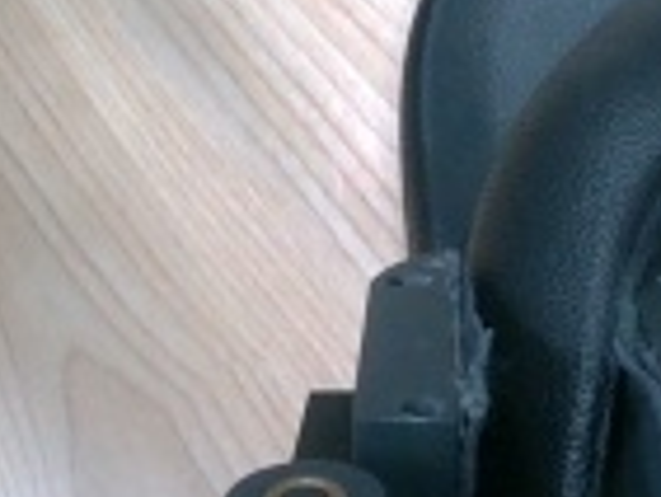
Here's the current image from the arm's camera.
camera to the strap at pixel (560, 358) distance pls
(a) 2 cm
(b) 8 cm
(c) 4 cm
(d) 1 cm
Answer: b
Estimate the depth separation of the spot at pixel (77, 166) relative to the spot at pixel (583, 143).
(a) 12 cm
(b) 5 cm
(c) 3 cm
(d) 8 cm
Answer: a
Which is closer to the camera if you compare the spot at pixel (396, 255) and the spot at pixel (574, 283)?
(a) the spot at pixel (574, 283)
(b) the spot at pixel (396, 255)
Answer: a
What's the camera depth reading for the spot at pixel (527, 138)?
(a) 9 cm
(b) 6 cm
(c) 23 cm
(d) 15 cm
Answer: a
